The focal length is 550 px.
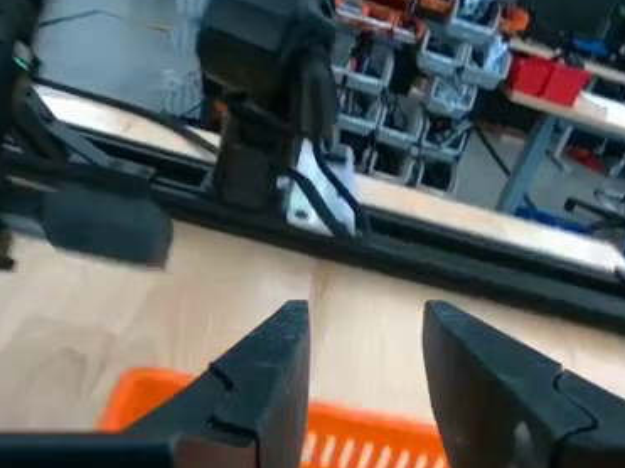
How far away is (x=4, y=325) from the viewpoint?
0.259m

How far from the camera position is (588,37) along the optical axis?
12.584 feet

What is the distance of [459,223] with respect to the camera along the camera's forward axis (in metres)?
0.500

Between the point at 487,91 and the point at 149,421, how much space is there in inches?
77.74

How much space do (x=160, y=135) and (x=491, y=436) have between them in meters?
0.470

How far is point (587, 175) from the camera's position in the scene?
373.9cm

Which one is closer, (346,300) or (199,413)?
(199,413)

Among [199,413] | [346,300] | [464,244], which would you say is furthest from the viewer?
[464,244]

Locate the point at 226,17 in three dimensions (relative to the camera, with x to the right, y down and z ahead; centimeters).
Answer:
(-5.2, -13.0, 32.6)

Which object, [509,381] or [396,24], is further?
[396,24]

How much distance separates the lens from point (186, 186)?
386 millimetres

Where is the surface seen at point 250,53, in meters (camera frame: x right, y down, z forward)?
(-0.038, -0.109, 0.326)

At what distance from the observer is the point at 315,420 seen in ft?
0.630

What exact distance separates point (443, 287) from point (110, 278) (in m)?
0.230

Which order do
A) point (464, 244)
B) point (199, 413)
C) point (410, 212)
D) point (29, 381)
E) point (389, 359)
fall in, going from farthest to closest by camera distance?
1. point (410, 212)
2. point (464, 244)
3. point (389, 359)
4. point (29, 381)
5. point (199, 413)

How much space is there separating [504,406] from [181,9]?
8.315 feet

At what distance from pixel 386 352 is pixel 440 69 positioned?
1646 mm

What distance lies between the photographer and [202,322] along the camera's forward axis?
0.300 metres

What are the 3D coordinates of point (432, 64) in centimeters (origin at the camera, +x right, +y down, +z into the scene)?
(39.5, -56.1, 180.3)

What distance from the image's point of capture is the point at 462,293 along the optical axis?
0.403 m

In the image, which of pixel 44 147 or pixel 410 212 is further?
pixel 410 212

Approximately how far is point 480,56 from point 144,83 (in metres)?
1.820

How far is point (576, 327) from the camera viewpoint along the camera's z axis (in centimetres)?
40.5
